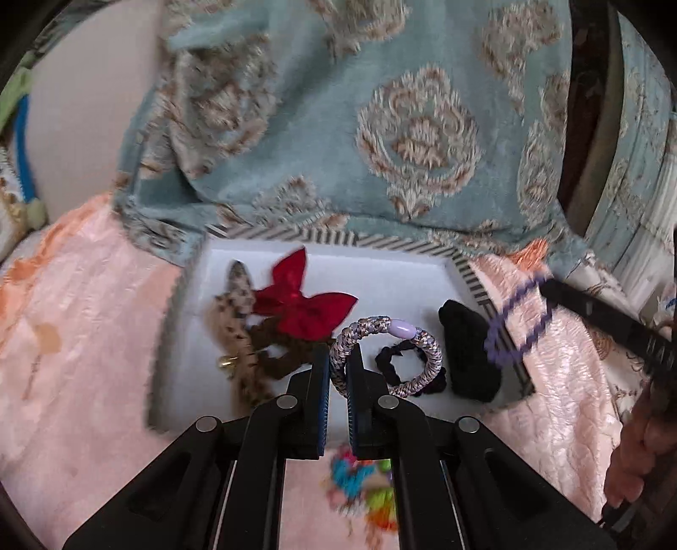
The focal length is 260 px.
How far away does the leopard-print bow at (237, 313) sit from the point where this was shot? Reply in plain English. 20.0 cm.
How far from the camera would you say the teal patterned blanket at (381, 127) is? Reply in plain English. The depth is 32.3 cm.
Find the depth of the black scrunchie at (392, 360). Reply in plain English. 23.1 cm.
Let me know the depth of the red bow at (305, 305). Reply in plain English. It's 21.3 cm away.
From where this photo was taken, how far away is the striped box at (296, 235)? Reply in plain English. The camera is 29.7 cm from the striped box at (296, 235).
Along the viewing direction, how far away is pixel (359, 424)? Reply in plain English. About 7.2 cm from the camera.
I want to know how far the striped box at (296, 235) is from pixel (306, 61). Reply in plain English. It comes to 24.4 cm.
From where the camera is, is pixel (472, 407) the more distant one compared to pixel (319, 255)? No
